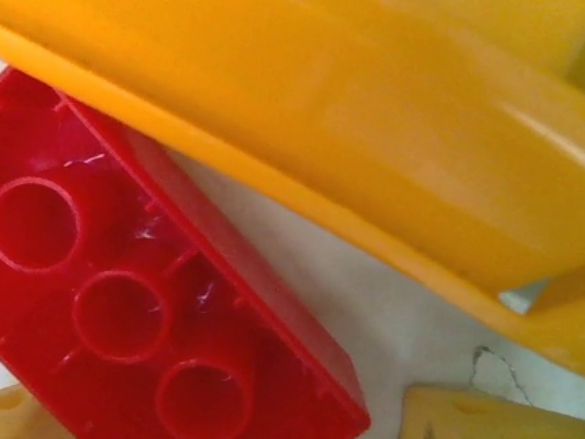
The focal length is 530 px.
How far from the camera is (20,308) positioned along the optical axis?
73 millimetres

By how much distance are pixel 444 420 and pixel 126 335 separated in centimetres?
4.7

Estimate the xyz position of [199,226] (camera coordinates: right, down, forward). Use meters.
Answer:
(-0.012, 0.001, 0.068)

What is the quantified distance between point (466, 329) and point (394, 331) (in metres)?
0.012

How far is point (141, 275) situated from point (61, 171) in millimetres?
18

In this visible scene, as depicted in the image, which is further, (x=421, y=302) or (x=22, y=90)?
(x=421, y=302)

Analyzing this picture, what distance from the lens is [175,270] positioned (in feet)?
0.237

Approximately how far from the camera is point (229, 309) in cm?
8.2

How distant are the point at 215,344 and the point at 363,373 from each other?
1.23 inches

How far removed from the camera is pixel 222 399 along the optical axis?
76 mm

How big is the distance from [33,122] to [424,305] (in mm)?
68

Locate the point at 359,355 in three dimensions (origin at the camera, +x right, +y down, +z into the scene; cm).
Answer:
(1.1, 2.3, 9.3)

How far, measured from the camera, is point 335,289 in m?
0.090

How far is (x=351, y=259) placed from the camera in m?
0.089

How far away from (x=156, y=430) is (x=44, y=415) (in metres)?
0.016

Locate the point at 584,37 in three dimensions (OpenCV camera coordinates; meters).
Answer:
(0.042, -0.027, 0.080)

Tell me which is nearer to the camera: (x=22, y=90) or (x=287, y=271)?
(x=22, y=90)

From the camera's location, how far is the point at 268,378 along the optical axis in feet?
0.263

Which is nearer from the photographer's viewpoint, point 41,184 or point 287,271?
point 41,184

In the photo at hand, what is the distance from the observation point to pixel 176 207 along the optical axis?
0.065 m

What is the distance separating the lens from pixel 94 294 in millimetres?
70
